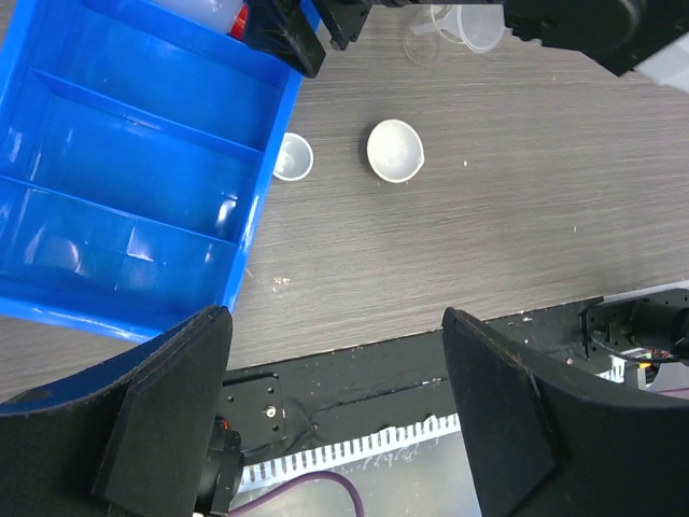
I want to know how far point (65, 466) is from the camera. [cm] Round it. Roughly 6 cm.
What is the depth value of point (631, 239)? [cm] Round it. Point (631, 239) sits about 59 cm away.
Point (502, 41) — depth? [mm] About 502 mm from the camera.
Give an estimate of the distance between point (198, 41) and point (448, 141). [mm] Estimated: 281 mm.
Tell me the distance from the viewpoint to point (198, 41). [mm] Roughly 371 mm from the viewpoint.
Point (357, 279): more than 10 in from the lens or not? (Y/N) Y.
